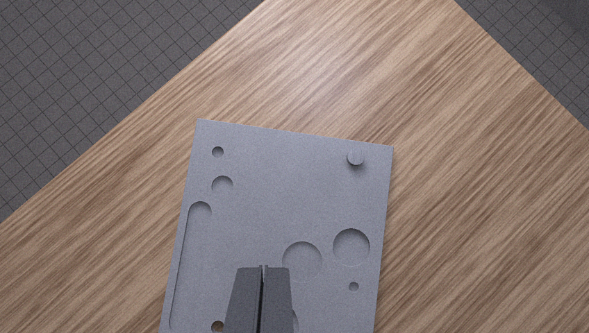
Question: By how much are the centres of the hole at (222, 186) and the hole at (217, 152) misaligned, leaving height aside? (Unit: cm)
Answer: 2.9 cm

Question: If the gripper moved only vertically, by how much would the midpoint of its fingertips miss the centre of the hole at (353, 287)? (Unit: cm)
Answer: 7.0 cm

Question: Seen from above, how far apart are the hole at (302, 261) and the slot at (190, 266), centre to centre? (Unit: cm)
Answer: 9.0 cm

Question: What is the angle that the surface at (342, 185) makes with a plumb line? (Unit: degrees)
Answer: 90 degrees

